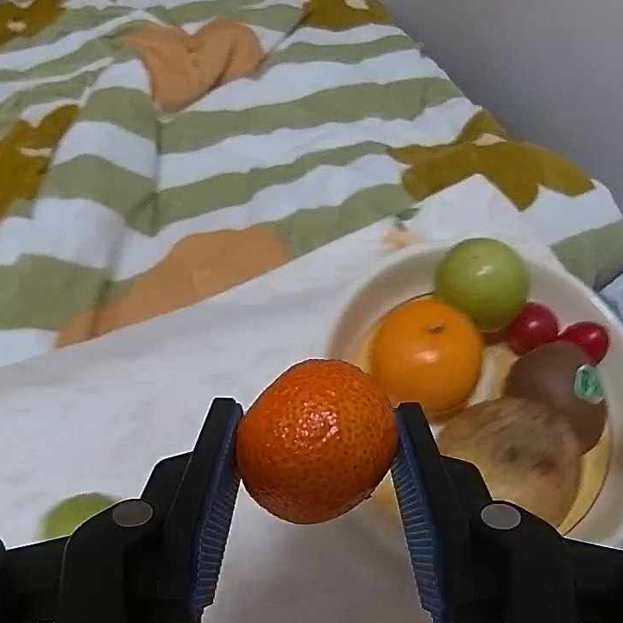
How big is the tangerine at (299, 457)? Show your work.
True span ≈ 3.3 cm
Edges: (254, 498), (377, 387)
Span in pixels = √((377 − 254)² + (498 − 387)²) = 166 px
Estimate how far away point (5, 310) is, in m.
0.408
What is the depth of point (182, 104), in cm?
70.4
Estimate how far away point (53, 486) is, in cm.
22.6
